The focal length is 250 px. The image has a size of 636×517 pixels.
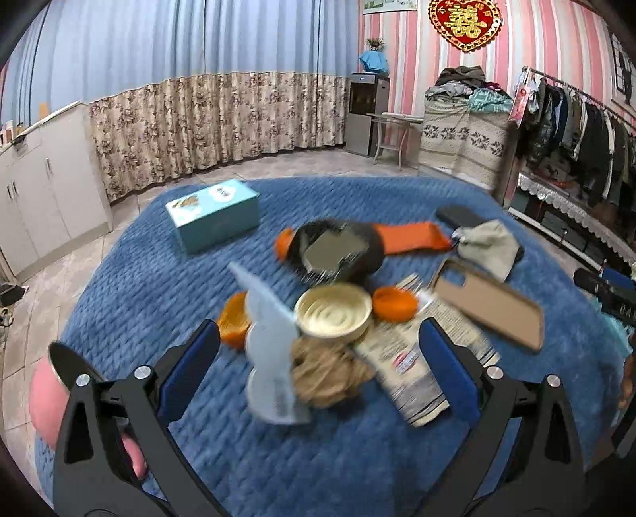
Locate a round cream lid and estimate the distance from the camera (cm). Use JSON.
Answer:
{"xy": [333, 314], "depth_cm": 20.7}

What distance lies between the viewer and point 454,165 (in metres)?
1.847

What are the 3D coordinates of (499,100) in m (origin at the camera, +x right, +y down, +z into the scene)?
(1.494, -1.250, 1.295)

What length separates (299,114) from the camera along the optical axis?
2.490 metres

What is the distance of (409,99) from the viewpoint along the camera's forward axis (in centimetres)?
229.9

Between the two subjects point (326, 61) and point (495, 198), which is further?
point (326, 61)

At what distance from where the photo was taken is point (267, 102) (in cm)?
219.0

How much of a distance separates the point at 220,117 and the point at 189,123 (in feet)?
1.017

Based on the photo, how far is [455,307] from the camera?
0.696 ft

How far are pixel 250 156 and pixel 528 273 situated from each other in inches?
108.63

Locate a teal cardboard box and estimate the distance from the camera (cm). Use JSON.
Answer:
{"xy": [213, 215], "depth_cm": 26.8}

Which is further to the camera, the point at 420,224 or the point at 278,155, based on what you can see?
the point at 278,155

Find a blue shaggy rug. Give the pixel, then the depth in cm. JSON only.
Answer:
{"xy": [167, 302], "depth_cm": 20.9}

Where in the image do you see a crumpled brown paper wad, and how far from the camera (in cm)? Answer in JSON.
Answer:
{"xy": [328, 374], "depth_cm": 12.3}

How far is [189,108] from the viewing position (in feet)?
5.522

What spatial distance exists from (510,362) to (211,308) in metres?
0.289

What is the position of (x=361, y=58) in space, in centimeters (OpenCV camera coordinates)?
(52.1, -230.6, 219.9)

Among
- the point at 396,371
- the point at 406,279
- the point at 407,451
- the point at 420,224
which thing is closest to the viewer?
the point at 407,451

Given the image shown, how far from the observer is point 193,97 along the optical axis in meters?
1.636

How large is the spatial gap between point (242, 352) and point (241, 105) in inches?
98.65

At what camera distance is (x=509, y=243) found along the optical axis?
250 millimetres
